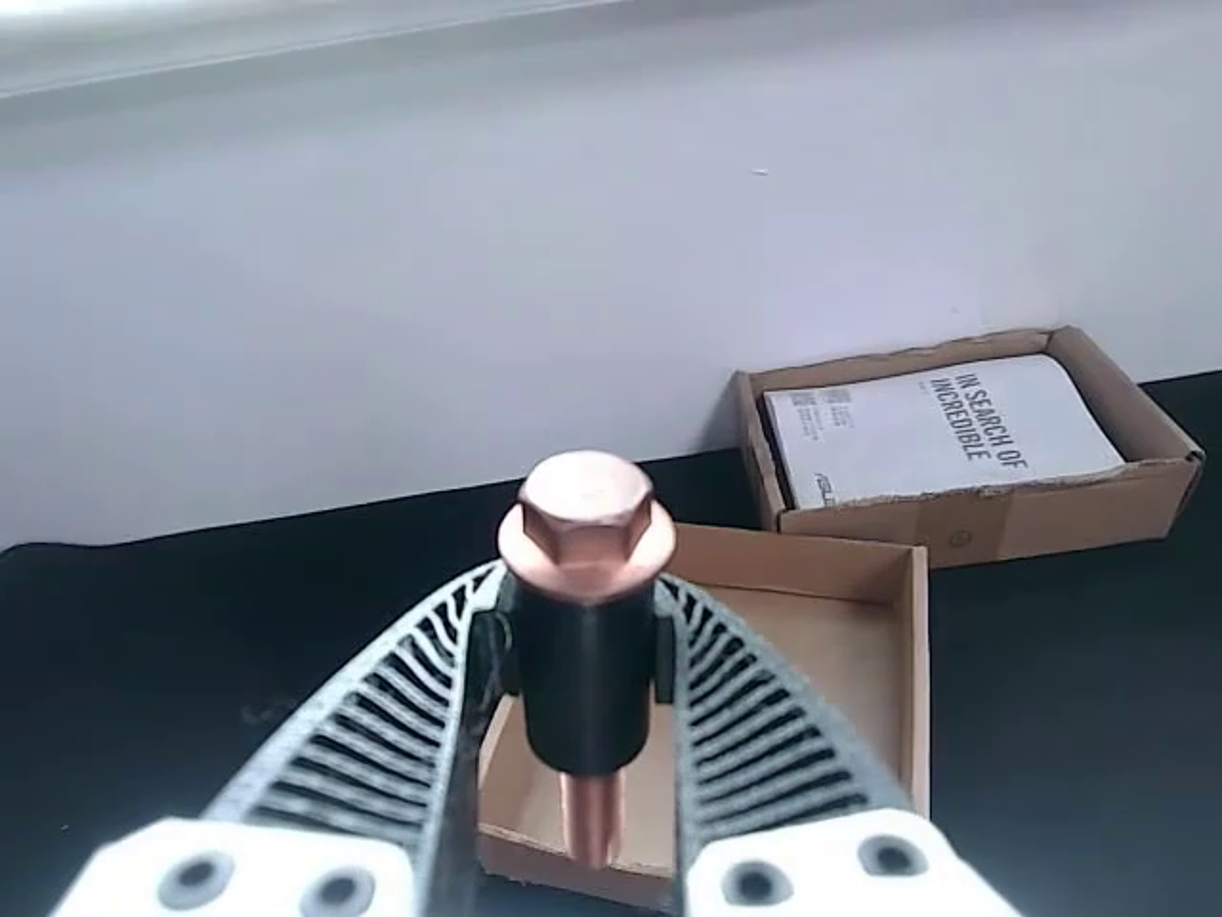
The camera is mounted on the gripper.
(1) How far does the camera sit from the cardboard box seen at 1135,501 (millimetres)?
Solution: 379 mm, roughly.
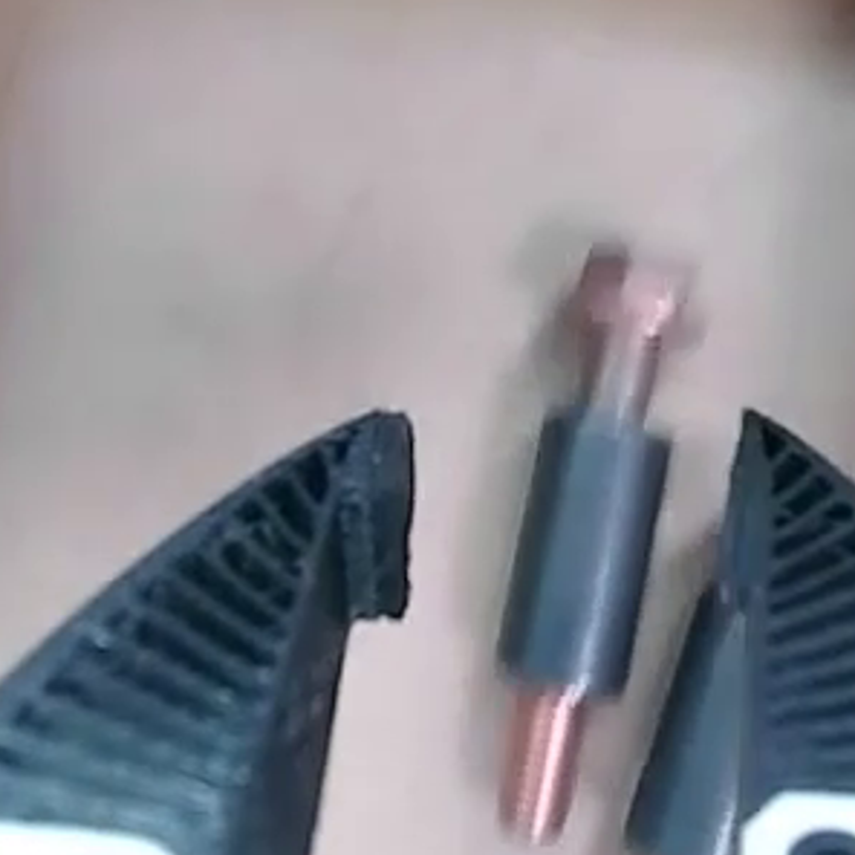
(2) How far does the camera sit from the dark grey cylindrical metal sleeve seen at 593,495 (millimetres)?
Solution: 167 mm, roughly.
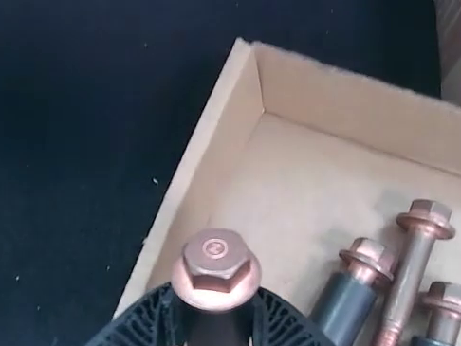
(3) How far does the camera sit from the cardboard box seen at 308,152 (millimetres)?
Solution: 173 mm, roughly.
